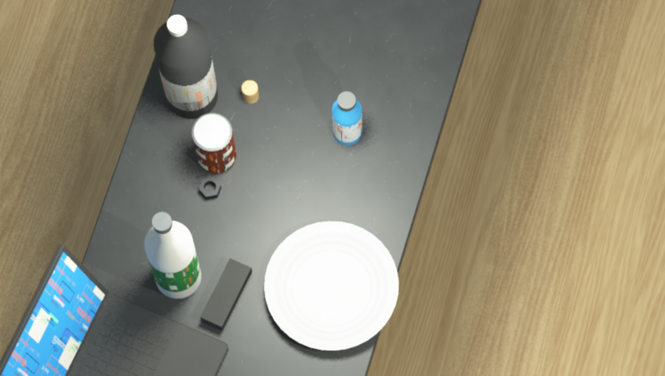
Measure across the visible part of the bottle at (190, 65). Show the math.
Physical span ≈ 8.4 cm
Edges: (160, 72), (211, 61)
Span in the image = √((211 - 160)² + (72 - 61)²) = 52 px
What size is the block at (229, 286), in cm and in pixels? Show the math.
Physical span ≈ 11.3 cm
Edges: (211, 324), (241, 263)
Span in the image = √((241 - 211)² + (324 - 263)²) = 68 px
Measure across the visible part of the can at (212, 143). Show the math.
Physical span ≈ 6.4 cm
Edges: (194, 147), (232, 139)
Span in the image = √((232 - 194)² + (147 - 139)²) = 39 px
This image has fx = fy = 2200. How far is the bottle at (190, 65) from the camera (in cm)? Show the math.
Depth = focal length × physical span / span in the image = 2200 × 8.4 / 52 = 355.4 cm
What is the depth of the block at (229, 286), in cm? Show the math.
Depth = focal length × physical span / span in the image = 2200 × 11.3 / 68 = 365.6 cm
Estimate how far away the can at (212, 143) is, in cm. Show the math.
Depth = focal length × physical span / span in the image = 2200 × 6.4 / 39 = 361.0 cm
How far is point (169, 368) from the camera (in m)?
3.56
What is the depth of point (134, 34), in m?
4.55
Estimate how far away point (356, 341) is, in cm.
356.6
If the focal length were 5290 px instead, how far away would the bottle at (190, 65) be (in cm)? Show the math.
Depth = focal length × physical span / span in the image = 5290 × 8.4 / 52 = 854.5 cm
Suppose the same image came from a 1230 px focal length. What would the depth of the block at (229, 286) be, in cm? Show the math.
Depth = focal length × physical span / span in the image = 1230 × 11.3 / 68 = 204.4 cm
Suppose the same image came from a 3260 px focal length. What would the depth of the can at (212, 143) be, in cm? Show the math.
Depth = focal length × physical span / span in the image = 3260 × 6.4 / 39 = 535.0 cm
